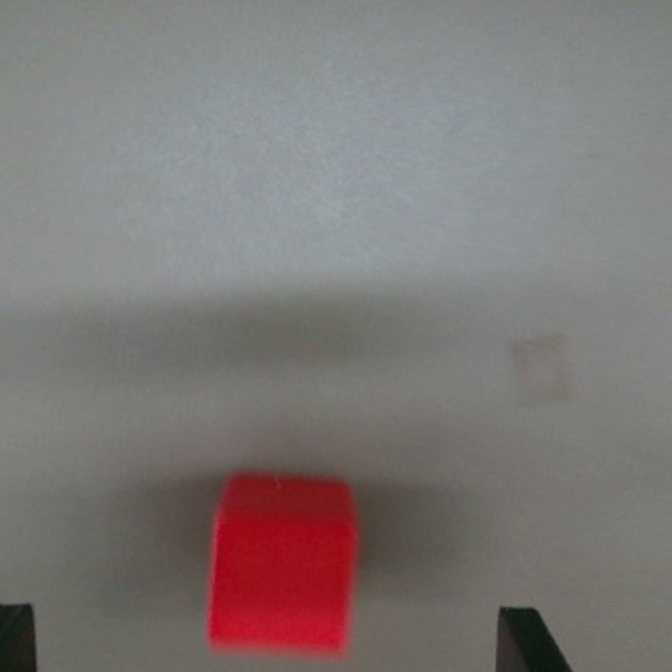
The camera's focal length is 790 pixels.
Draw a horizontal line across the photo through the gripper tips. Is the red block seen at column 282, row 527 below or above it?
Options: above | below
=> above
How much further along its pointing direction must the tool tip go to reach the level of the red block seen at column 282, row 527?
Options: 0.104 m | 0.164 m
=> 0.104 m
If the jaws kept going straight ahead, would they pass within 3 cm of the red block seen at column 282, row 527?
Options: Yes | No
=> Yes
